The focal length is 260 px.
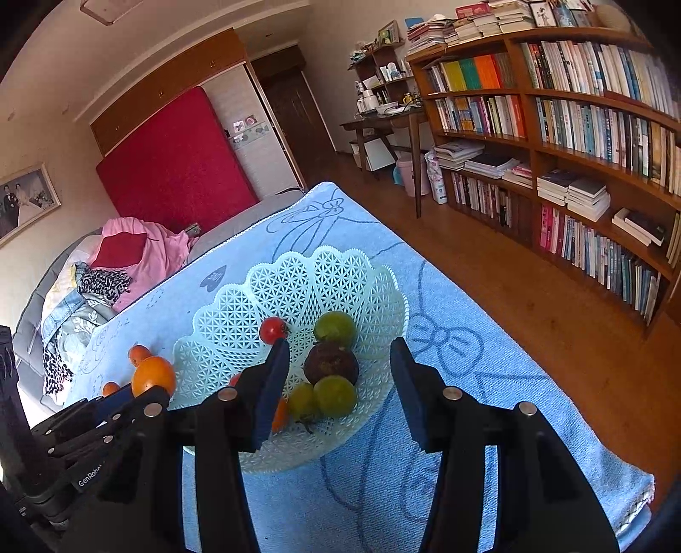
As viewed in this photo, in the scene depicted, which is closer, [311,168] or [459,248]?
[459,248]

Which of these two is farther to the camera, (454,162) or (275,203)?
(275,203)

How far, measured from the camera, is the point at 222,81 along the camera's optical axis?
2.353 metres

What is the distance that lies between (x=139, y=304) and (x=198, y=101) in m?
2.905

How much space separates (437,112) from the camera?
1.372m

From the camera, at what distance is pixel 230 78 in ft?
7.811

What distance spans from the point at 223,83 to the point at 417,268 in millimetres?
3566

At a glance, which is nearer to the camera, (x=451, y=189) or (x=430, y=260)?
(x=430, y=260)

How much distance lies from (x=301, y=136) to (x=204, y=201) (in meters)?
3.047

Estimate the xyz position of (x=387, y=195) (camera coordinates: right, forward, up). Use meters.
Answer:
(0.466, 2.314, 0.770)

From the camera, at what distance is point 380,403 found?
0.123 m

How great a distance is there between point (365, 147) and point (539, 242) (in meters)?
2.064

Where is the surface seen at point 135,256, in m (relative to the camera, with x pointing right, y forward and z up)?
(-1.430, 1.451, 0.158)

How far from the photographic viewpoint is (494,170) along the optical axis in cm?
116.6

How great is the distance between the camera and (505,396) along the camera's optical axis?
0.462 ft

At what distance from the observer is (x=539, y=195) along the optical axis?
899 mm

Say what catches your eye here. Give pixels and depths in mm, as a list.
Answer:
- basket (298, 277): 274 mm
- dark fruit (331, 363): 181 mm
- wooden floor (532, 289): 956 mm

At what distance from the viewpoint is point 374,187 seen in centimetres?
259.3
